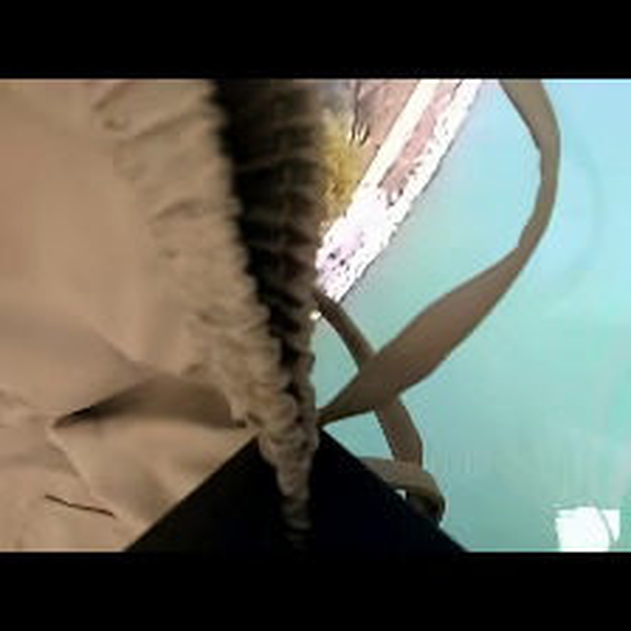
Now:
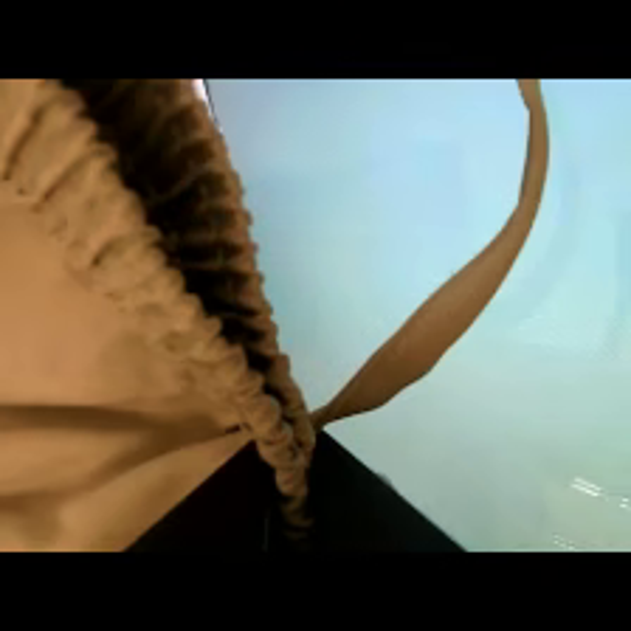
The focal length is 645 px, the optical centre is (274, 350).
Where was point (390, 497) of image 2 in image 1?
on the gripper
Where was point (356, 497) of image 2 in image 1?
on the gripper
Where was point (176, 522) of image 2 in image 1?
on the gripper
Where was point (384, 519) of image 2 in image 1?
on the gripper
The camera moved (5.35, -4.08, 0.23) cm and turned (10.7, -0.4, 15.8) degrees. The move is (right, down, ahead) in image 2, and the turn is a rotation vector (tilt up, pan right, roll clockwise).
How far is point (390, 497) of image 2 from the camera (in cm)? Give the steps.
Match in image 1: it moves with the camera, so can't triangulate
Estimated depth ≈ 11.9 cm
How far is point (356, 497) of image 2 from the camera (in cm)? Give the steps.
Match in image 1: it moves with the camera, so can't triangulate
Estimated depth ≈ 12.0 cm
